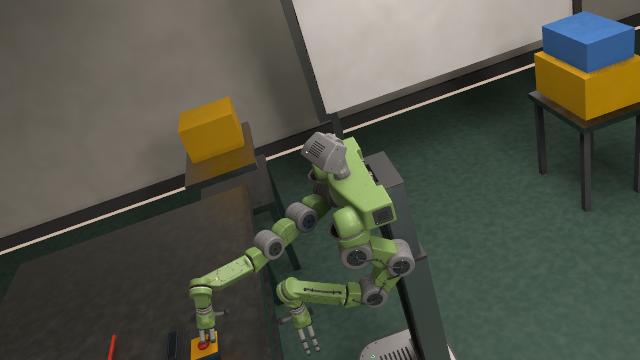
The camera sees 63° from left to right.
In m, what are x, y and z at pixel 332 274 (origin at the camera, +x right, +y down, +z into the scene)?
(0.084, 0.637, 3.544)

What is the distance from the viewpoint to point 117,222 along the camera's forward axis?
196.37 inches

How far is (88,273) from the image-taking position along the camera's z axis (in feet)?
9.126

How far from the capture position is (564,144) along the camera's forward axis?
4.019 metres

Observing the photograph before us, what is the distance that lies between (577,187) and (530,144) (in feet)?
2.184

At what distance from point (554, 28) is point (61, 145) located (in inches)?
163.94

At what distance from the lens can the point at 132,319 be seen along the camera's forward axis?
2367 millimetres

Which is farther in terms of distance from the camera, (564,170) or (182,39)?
(182,39)

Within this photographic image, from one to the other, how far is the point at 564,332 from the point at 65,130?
4288 mm

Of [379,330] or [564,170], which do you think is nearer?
[379,330]

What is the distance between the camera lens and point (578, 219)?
10.906 ft

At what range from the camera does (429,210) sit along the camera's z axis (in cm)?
381.8

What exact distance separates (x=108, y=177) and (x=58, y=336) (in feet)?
9.383

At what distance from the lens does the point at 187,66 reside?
468.7 centimetres

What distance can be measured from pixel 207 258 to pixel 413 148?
251.2 cm

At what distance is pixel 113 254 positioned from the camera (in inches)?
112.92

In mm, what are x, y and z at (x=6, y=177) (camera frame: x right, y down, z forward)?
(-2898, -23, 4857)

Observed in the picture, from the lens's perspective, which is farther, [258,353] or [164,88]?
[164,88]

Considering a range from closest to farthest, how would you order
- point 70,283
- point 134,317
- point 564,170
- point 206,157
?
point 134,317 → point 70,283 → point 206,157 → point 564,170

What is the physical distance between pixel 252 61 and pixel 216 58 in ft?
1.055

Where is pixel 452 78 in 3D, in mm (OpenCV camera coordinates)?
(1323, -1013, 5245)

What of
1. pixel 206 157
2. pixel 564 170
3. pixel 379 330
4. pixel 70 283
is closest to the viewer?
pixel 70 283

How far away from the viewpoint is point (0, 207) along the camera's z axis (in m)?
4.986
